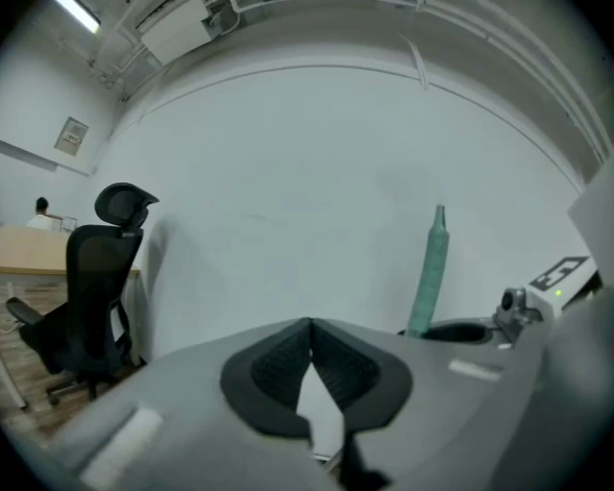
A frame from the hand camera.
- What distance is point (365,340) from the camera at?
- 6.9 cm
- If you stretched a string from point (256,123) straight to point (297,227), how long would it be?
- 61.2 cm
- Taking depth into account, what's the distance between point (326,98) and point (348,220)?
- 66.4 cm
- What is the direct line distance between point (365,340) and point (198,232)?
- 79.9 cm
